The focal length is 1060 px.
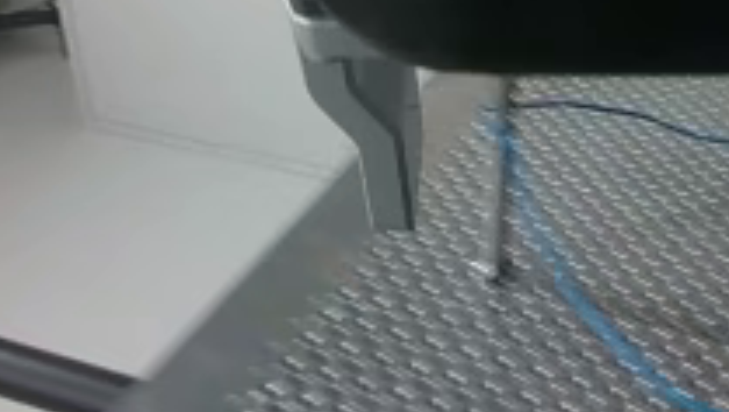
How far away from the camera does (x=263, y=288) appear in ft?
1.99

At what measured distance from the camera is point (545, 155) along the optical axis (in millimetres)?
709

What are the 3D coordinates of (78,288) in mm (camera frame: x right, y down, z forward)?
(-428, 122, 1707)

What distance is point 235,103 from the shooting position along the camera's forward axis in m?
1.91

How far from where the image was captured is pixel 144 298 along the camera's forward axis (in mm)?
1677

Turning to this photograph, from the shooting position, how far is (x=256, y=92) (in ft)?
6.14

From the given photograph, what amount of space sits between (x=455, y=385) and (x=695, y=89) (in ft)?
1.20

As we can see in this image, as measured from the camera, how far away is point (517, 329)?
0.57 m

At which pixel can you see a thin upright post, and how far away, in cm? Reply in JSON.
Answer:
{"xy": [497, 200], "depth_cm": 57.6}

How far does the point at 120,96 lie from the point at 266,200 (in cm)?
36.2

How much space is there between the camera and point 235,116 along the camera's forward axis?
192.4 cm

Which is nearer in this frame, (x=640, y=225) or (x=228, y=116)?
(x=640, y=225)

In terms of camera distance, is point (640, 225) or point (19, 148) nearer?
point (640, 225)

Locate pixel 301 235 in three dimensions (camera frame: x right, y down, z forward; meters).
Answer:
(-0.037, 0.017, 0.643)

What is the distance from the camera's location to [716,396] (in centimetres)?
51.9

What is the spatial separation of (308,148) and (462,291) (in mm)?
1315

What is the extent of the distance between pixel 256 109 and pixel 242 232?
232mm

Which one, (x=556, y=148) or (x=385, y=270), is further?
(x=556, y=148)
